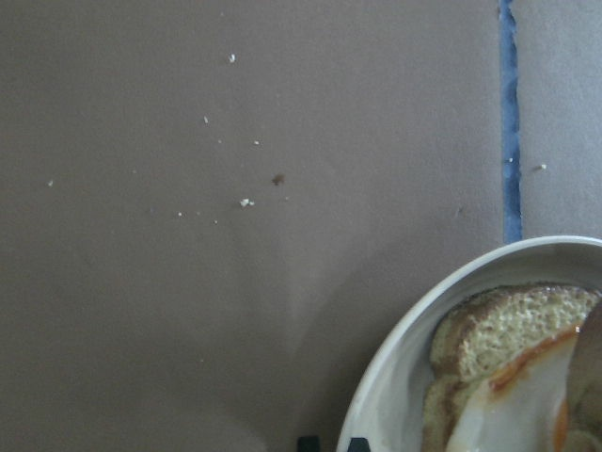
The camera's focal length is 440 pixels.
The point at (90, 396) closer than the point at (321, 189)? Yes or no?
yes

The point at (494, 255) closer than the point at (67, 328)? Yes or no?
no

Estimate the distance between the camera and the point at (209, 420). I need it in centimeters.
about 16.1cm

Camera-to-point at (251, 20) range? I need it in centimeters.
about 17.6cm

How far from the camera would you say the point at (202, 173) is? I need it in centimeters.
about 16.7cm

